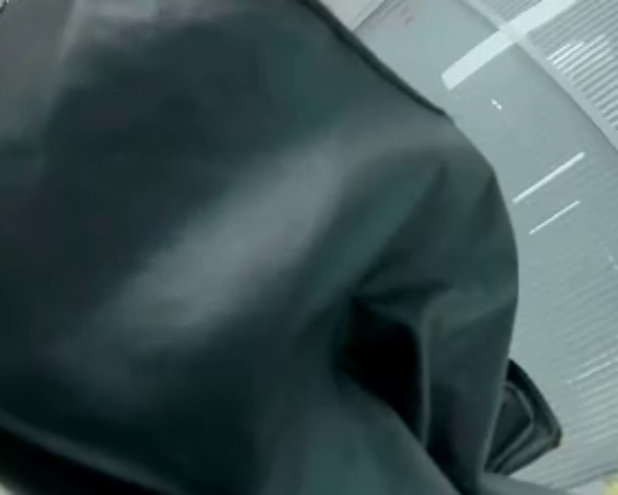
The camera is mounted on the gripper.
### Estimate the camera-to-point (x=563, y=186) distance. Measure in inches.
roughly 27.6 inches

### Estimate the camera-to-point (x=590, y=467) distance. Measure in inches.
roughly 20.8 inches

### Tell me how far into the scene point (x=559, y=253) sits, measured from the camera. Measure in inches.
roughly 27.1 inches

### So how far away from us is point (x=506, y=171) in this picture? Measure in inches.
roughly 31.8 inches

